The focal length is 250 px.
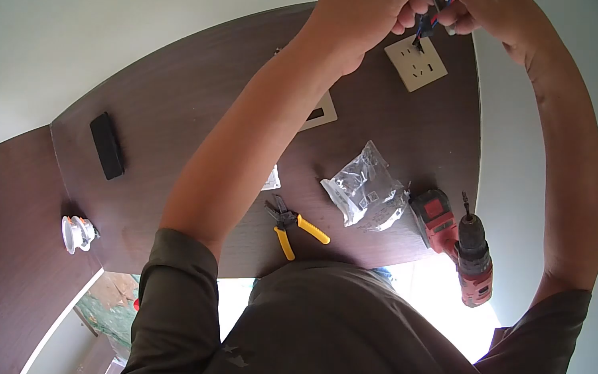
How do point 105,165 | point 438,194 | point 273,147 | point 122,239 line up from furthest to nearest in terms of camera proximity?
point 122,239, point 105,165, point 438,194, point 273,147

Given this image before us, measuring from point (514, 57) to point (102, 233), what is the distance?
98.1 centimetres

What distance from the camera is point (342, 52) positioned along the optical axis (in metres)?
0.151

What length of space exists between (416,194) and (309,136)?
25.0 centimetres

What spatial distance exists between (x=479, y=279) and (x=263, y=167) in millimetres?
311

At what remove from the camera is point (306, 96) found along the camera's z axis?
0.181 metres

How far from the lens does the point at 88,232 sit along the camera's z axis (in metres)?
0.550

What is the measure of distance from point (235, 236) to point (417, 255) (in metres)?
0.433

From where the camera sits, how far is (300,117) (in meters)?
0.203

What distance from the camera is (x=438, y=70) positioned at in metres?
0.336

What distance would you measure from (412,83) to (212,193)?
35.0 centimetres

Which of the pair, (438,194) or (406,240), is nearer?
(438,194)

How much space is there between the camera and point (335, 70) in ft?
0.567

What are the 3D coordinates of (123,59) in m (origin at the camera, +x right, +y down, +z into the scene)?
(-0.423, -0.310, 0.417)

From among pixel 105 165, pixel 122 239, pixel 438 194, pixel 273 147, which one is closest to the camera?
pixel 273 147

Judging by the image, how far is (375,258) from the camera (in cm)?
52.1

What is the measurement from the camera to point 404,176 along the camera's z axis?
45.4cm

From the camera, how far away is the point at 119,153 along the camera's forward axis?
46.9 centimetres

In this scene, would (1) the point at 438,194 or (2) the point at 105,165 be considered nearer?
(1) the point at 438,194

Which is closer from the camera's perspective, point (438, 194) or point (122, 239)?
point (438, 194)

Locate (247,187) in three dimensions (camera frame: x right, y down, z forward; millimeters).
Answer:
(-49, 1, 226)

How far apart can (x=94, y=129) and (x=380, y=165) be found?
2.174 feet

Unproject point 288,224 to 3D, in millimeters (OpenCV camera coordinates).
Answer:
(-22, 78, 508)
